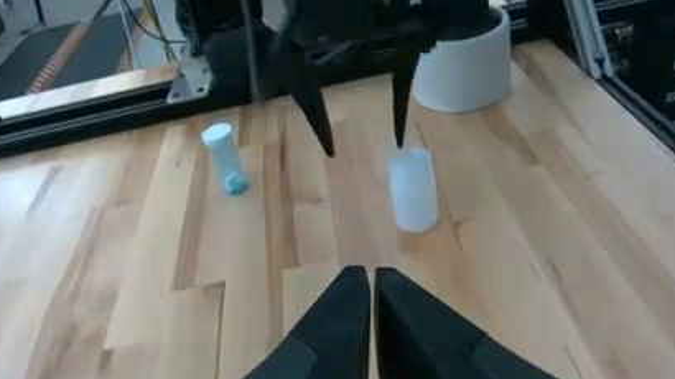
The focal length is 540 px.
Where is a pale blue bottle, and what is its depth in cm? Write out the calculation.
Location: (226, 157)
Endpoints: (213, 124), (241, 193)
Apparent size = sqrt((241 - 213)^2 + (193 - 124)^2) = 74 px
True size: about 6.7 cm
Depth = focal length * true size / apparent size = 540 * 6.7 / 74 = 48.9 cm
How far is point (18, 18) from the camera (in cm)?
409.8
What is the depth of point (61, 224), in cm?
50.1
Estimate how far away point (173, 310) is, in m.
0.390
